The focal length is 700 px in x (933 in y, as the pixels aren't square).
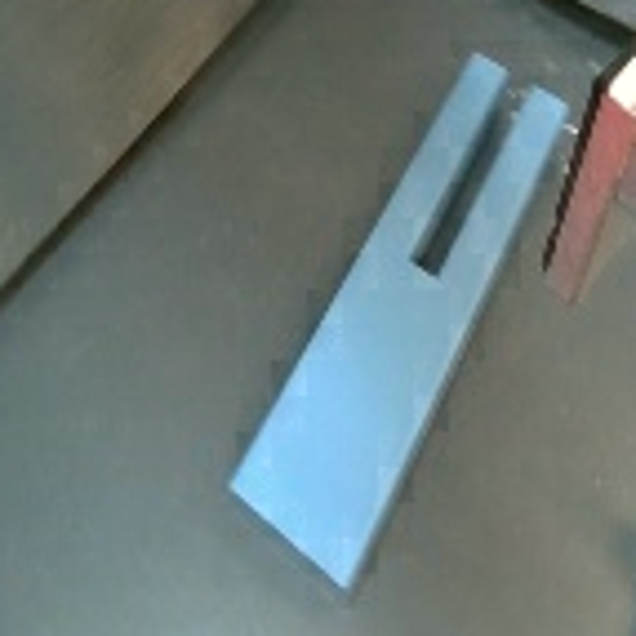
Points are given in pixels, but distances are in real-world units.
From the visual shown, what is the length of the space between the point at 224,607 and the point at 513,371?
0.336ft

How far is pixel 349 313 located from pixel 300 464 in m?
0.039

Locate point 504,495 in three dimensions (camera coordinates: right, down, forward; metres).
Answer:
(0.056, 0.039, 0.208)

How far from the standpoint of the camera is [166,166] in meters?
0.261

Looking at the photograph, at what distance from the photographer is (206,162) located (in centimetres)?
26.1

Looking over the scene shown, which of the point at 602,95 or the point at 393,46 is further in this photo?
the point at 393,46

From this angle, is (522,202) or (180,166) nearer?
(522,202)

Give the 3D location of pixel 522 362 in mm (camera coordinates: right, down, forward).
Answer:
(66, 11, 224)

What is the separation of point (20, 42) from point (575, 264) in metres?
0.190

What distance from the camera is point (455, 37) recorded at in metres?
0.280

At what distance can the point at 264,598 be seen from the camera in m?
0.202

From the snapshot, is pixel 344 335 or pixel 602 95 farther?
pixel 344 335

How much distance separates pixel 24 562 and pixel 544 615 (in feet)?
0.484

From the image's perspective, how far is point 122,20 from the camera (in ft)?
0.820

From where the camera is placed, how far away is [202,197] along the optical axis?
0.255 metres

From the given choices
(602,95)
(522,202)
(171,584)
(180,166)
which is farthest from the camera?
(180,166)

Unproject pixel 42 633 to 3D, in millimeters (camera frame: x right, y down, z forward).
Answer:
(-75, 64, 202)

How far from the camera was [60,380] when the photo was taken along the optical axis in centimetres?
23.1

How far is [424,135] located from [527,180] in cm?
4.6

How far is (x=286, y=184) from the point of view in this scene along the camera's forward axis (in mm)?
255

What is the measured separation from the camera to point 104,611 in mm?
203

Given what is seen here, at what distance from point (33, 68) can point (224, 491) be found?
0.124 meters

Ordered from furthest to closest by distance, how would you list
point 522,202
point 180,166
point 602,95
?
point 180,166
point 522,202
point 602,95
